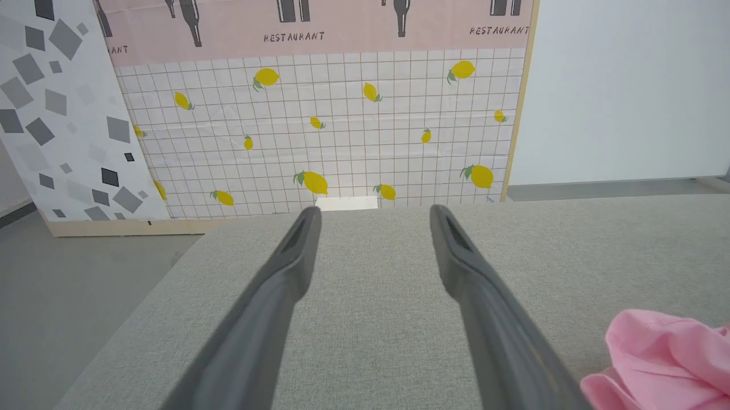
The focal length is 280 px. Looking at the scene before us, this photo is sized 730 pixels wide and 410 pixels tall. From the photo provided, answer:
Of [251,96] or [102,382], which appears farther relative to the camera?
[251,96]

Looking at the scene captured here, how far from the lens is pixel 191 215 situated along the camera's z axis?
0.994 metres

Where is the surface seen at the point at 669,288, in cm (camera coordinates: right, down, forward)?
(33.0, 10.2, 28.2)

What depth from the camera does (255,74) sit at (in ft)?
2.580

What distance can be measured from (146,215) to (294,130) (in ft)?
2.098

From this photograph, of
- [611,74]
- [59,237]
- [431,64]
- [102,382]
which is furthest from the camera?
[59,237]

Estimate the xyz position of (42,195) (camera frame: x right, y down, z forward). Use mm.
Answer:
(-1138, 2, 957)

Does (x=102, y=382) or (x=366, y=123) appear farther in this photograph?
(x=366, y=123)

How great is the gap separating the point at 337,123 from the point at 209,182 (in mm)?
474

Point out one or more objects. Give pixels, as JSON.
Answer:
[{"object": "garment", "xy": [667, 364]}]

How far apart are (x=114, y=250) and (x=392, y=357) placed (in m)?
1.173

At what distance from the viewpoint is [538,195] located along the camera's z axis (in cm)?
106.0

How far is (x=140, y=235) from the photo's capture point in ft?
3.456

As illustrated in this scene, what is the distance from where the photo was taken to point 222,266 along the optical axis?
375 millimetres

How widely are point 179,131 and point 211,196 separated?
0.230 meters

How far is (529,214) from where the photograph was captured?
422 millimetres

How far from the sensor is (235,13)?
0.720 m

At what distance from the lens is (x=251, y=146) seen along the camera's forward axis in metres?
0.880
